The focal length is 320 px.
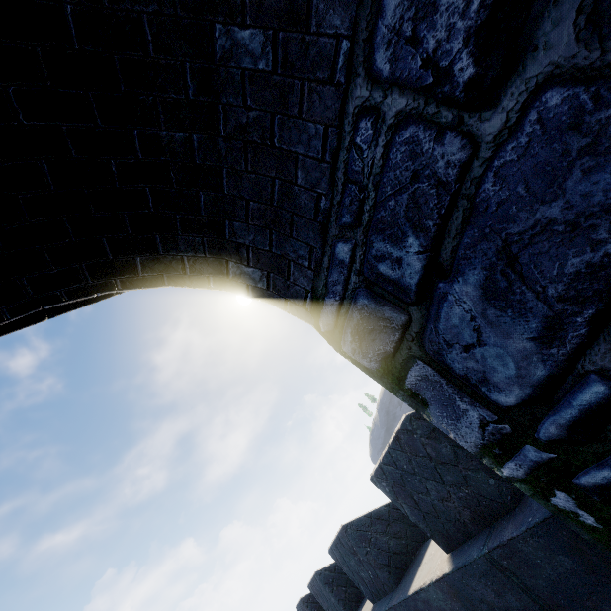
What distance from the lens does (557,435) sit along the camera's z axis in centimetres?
141

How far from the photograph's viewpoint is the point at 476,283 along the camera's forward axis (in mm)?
1388

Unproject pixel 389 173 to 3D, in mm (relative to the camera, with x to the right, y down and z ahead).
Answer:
(388, -612, 1464)

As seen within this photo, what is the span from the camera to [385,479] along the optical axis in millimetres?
3369

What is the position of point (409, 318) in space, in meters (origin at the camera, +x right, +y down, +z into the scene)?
(0.57, 0.07, 1.71)

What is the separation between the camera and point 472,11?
3.42 ft

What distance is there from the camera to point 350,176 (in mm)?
1612

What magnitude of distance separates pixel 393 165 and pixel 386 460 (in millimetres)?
2876

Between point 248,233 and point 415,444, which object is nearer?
point 248,233

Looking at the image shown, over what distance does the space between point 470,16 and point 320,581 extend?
339 inches

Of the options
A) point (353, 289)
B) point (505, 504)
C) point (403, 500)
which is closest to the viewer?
point (353, 289)

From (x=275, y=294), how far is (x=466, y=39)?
69.7 inches

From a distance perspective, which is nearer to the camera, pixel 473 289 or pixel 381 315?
pixel 473 289

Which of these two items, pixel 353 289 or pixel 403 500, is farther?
pixel 403 500

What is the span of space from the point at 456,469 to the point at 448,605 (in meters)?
1.56

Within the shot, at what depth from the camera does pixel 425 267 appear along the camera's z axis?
5.00 feet

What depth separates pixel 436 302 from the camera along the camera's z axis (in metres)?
1.56

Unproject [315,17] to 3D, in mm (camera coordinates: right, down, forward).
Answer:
(46, -1261, 1386)

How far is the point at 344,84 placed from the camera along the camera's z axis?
4.73 ft

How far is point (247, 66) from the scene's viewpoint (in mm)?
1618

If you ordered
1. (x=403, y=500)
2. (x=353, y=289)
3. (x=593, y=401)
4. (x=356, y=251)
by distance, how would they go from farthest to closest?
(x=403, y=500)
(x=353, y=289)
(x=356, y=251)
(x=593, y=401)

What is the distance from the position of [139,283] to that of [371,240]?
1.82 metres

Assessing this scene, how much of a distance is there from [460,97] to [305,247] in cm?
111
